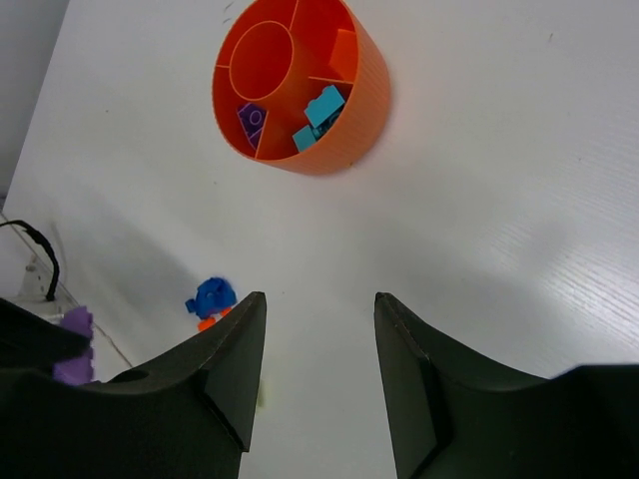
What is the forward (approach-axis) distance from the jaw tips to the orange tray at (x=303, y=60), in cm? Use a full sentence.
The axial distance from the jaws to the orange tray at (x=303, y=60) is 21.9 cm.
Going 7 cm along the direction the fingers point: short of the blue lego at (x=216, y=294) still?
yes
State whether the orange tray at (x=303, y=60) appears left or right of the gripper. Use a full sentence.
The orange tray at (x=303, y=60) lies to the gripper's left.
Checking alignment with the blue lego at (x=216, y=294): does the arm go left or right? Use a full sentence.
From the hand's current position, the blue lego at (x=216, y=294) is to the left.
